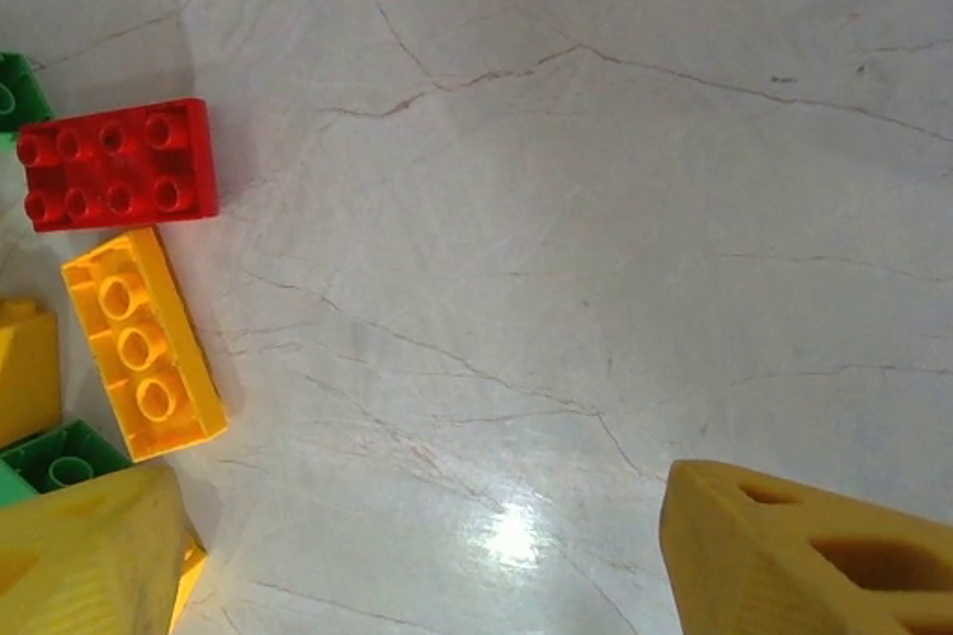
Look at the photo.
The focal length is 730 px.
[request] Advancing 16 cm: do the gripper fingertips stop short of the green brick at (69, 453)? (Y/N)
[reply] N
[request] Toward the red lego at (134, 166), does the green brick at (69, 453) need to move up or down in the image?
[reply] up
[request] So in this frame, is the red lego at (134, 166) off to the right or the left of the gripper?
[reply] left
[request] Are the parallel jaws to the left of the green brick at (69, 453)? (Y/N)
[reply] N
